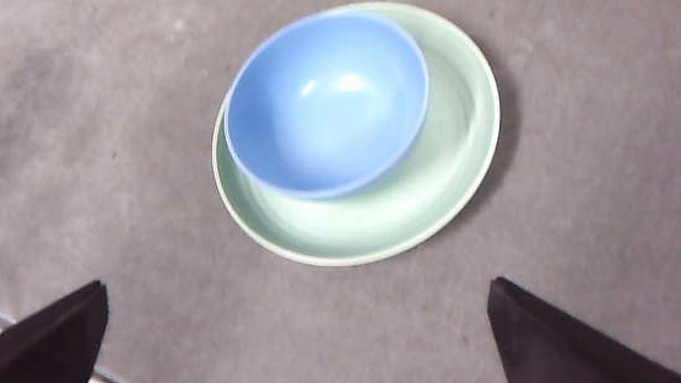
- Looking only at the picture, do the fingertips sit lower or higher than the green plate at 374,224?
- Lower.
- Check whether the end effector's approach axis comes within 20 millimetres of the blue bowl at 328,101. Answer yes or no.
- No.
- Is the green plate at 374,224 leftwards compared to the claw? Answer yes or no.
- No.
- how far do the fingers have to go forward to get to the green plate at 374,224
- 22.1 centimetres.
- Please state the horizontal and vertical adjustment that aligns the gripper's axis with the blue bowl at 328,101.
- Right 2.2 centimetres and down 3.4 centimetres.
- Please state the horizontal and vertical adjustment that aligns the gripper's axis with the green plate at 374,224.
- Right 5.0 centimetres and down 9.7 centimetres.
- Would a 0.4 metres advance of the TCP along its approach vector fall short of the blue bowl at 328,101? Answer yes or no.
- No.
